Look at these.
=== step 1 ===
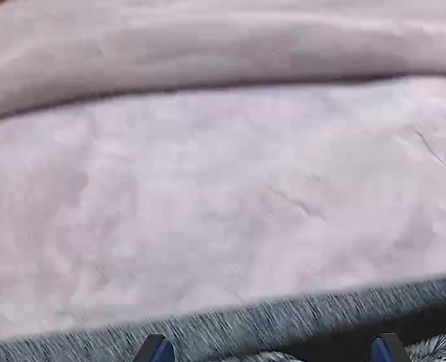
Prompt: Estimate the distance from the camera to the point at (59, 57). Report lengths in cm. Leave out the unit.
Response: 22.5

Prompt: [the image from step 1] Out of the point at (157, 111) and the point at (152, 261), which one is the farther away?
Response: point at (157, 111)

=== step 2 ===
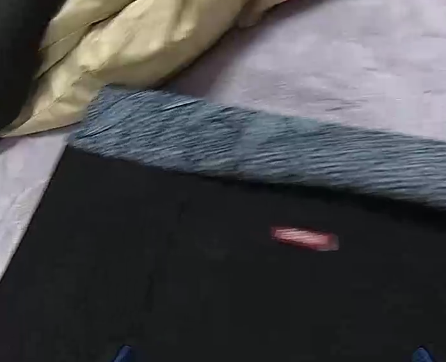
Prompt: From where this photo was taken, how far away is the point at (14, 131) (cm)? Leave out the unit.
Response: 23.4

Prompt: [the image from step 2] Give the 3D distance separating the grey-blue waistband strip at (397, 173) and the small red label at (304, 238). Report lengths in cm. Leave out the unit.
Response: 4.4

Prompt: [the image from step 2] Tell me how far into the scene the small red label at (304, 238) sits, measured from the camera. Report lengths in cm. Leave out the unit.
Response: 14.3

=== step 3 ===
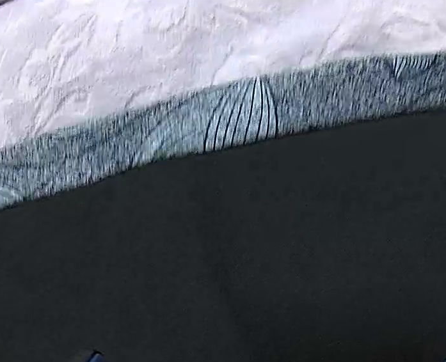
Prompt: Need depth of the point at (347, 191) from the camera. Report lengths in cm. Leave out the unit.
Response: 16.7

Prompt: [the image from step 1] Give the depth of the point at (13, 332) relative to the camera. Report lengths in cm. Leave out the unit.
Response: 17.3

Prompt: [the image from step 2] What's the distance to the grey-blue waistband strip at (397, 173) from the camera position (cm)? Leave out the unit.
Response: 14.0

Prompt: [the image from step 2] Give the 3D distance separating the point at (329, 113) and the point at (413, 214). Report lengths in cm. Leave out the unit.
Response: 5.8

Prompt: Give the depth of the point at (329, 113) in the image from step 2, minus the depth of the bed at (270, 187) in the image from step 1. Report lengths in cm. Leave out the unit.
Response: -3.3

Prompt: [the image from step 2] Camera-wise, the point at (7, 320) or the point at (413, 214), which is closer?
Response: point at (413, 214)

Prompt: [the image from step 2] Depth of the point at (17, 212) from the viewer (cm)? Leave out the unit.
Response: 21.4

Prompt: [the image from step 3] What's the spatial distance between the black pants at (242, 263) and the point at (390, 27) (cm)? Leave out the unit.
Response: 14.6

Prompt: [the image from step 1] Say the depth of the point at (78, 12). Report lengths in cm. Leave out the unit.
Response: 24.5

